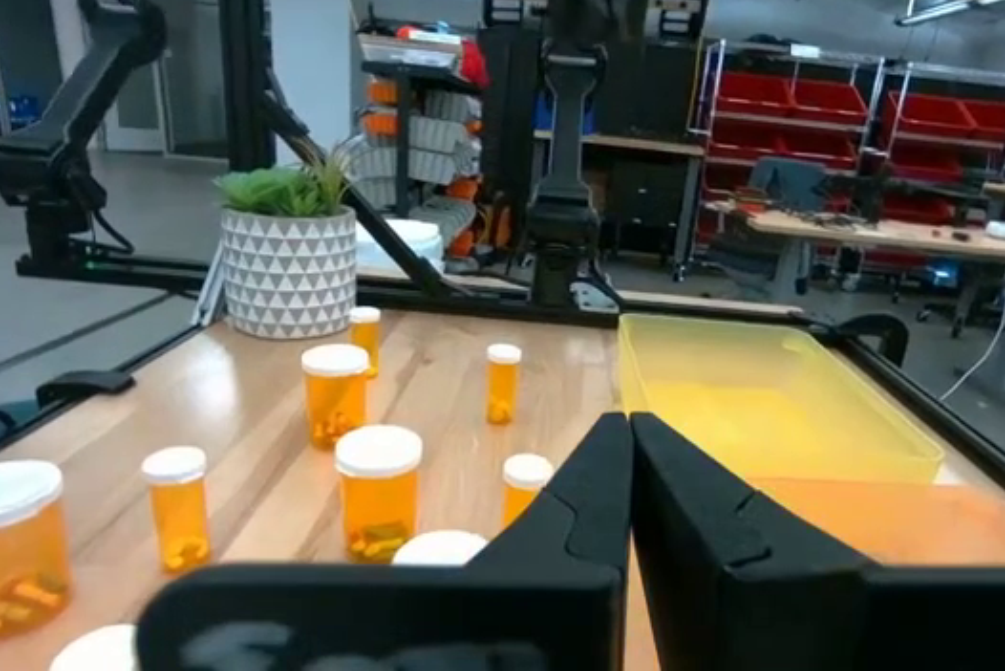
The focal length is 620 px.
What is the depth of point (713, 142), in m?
4.213
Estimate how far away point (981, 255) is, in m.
2.424
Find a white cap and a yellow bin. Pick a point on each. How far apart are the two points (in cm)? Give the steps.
White cap: at (381, 448), depth: about 33.0 cm
Yellow bin: at (742, 383), depth: about 62.7 cm
Gap across the image: about 27.8 cm
Depth gap = 62.7 - 33.0 = 29.7 cm
Distance = sqrt(gap across the image^2 + depth gap^2) = sqrt(27.8^2 + 29.7^2) = 40.7 cm
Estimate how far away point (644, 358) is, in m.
0.616
